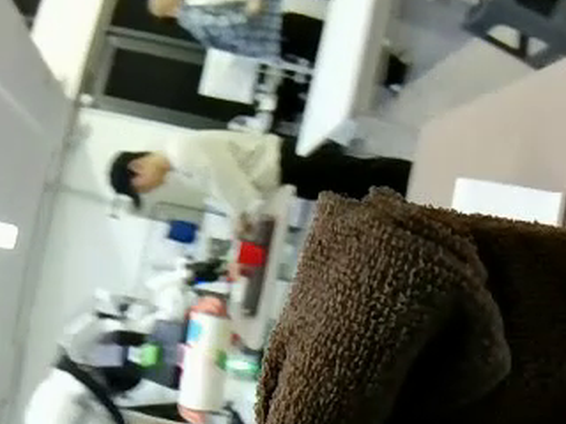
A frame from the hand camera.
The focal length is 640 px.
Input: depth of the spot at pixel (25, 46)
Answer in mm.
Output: The depth is 4347mm.
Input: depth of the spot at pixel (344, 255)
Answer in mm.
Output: The depth is 130mm.
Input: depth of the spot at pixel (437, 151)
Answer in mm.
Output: The depth is 992mm.
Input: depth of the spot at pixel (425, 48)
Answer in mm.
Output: The depth is 3683mm.
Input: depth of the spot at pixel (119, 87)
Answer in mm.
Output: The depth is 6566mm.
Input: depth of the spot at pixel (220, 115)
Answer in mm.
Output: The depth is 6640mm.
